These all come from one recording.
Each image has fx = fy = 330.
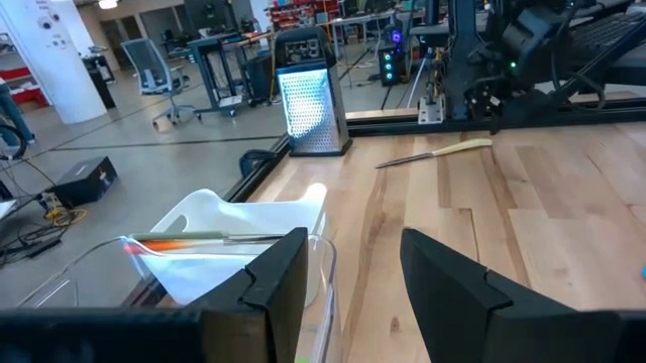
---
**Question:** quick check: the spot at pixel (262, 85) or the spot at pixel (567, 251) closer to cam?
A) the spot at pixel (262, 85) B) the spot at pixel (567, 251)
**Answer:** B

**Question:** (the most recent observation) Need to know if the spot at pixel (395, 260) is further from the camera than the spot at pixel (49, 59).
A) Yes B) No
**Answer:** B

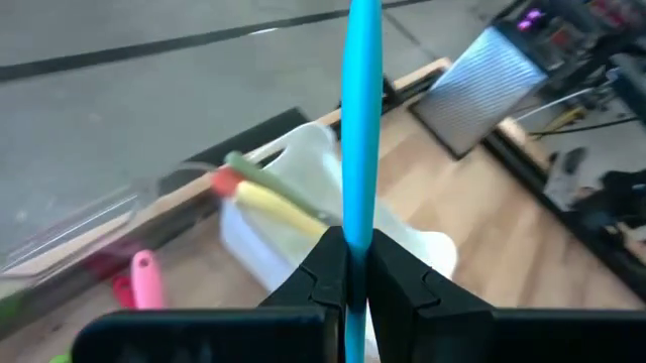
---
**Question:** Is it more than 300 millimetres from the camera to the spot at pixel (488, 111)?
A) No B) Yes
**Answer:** B

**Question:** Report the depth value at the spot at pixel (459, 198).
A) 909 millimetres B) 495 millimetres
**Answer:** B

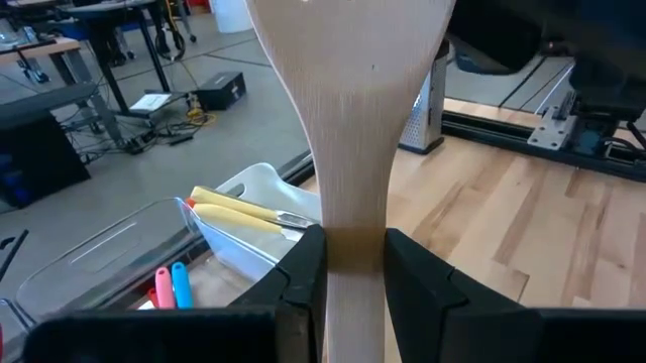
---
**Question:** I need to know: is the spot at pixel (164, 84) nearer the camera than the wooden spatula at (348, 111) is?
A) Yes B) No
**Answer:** B

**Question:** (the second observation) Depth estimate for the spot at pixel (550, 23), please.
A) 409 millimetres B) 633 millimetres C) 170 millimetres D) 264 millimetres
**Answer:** A

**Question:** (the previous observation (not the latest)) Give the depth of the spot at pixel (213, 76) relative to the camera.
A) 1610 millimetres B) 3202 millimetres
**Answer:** A

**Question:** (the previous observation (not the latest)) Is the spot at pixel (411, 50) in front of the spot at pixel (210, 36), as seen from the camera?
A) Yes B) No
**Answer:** B

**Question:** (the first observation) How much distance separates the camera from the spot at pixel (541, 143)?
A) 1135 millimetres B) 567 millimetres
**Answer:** B

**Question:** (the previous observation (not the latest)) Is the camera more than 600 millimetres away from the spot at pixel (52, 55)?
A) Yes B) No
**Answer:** A

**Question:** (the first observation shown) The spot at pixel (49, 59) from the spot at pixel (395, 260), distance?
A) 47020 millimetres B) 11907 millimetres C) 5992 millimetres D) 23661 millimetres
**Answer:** C

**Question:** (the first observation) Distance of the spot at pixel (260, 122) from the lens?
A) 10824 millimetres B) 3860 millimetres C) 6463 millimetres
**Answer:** B

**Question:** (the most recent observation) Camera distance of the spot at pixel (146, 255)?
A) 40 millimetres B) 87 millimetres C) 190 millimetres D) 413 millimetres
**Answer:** D

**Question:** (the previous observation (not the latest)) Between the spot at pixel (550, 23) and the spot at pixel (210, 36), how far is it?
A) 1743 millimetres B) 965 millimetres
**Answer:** A

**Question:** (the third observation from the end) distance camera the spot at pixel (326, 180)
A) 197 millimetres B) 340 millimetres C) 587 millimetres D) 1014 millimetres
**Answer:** C

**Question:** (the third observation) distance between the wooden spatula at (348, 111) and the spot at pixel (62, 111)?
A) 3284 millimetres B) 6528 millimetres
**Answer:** A

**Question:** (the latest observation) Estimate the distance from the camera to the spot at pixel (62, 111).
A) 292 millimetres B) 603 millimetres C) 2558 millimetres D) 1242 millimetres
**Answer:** C

